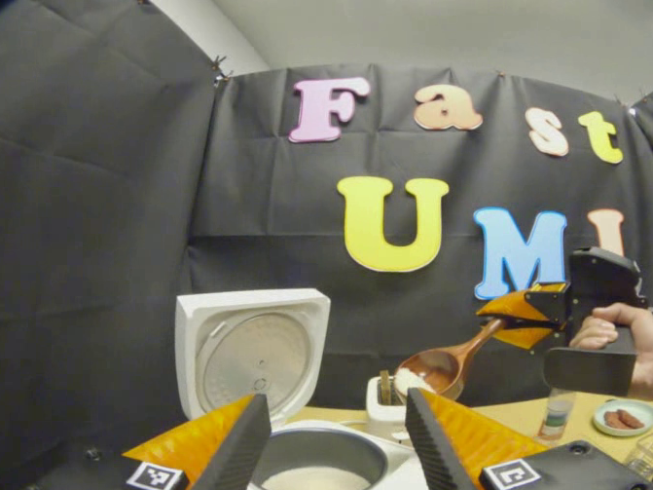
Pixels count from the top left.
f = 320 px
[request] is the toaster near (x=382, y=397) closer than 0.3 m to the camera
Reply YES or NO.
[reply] NO
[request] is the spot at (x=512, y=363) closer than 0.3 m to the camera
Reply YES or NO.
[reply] NO
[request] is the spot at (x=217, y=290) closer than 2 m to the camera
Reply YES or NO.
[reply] YES
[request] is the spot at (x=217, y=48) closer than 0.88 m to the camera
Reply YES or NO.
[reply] NO
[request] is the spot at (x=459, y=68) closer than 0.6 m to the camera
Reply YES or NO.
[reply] NO
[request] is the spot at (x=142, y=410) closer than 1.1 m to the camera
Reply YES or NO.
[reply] YES
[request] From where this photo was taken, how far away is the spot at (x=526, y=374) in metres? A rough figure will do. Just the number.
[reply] 0.79
